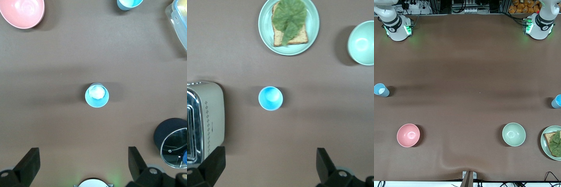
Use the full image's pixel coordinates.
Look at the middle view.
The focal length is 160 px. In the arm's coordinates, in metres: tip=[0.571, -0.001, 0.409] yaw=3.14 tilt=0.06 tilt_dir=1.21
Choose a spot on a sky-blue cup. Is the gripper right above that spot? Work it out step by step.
Sky-blue cup: pixel (270, 98)
Going straight down, the gripper lands at: (280, 101)
Gap right in the picture ≈ -0.035 m
Gap up in the picture ≈ 0.005 m
Picture right, in the arm's axes = (cos(yaw), sin(yaw)) = (cos(3.14), sin(3.14)) = (-1.000, 0.002)
Picture up, in the arm's axes = (-sin(yaw), cos(yaw)) = (-0.002, -1.000)
Move = gap right × picture right + gap up × picture up = -0.035 × (-1.000, 0.002) + 0.005 × (-0.002, -1.000) = (0.035, -0.005) m
Target = tip + move = (0.571, -0.001) + (0.035, -0.005) = (0.606, -0.006) m
Length of the move = √(0.035² + (-0.005)²) = 0.035 m
Lined up (within 0.02 m)? 0.035 ≥ 0.02, so no
